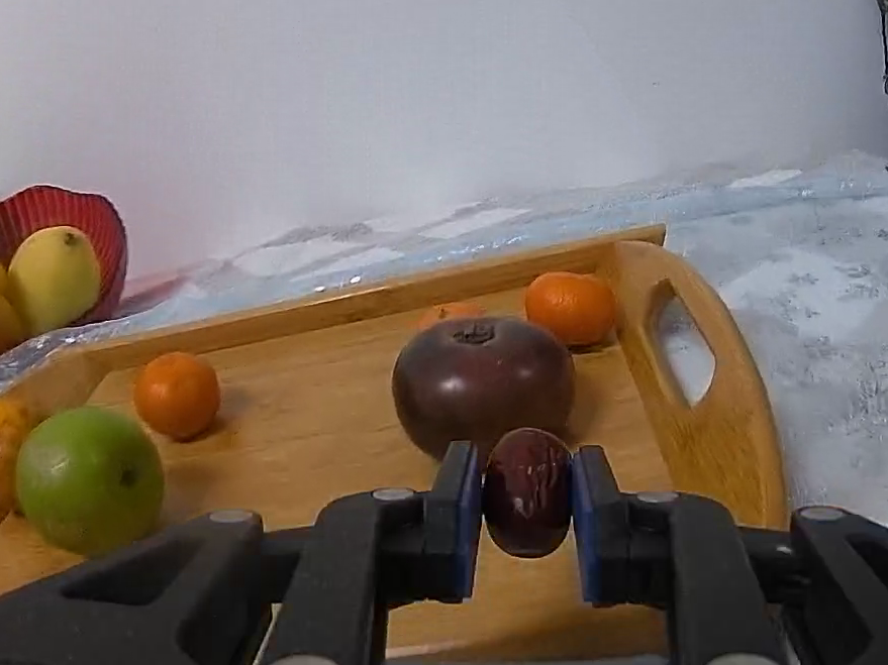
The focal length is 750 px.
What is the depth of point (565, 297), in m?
0.320
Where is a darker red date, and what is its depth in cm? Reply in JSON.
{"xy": [526, 490], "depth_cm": 12.9}
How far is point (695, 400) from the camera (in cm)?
27.4
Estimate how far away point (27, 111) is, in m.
0.654
